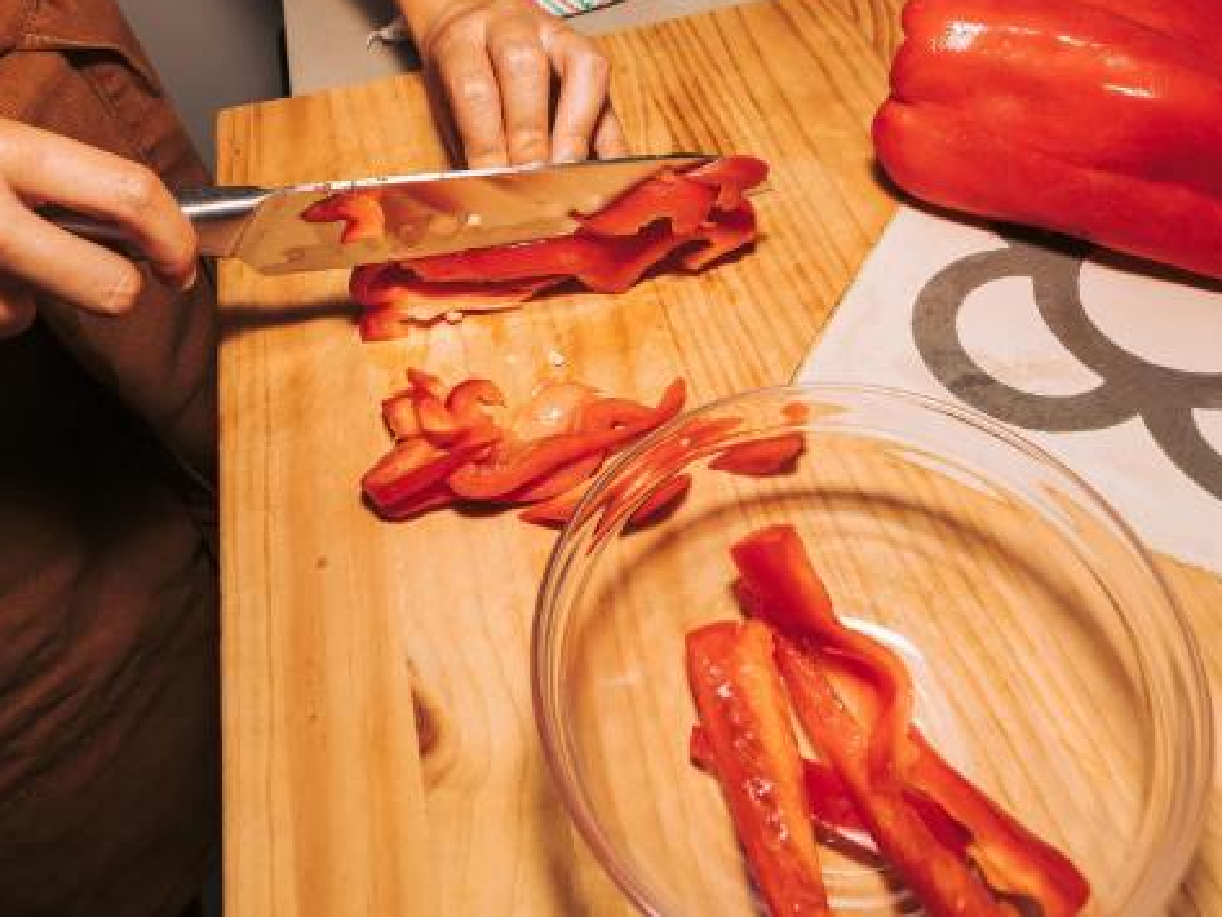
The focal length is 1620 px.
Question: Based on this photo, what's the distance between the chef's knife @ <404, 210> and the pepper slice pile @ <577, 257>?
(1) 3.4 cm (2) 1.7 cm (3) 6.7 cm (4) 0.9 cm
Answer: 3

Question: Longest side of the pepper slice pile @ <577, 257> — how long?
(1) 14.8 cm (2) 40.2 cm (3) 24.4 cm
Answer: 1

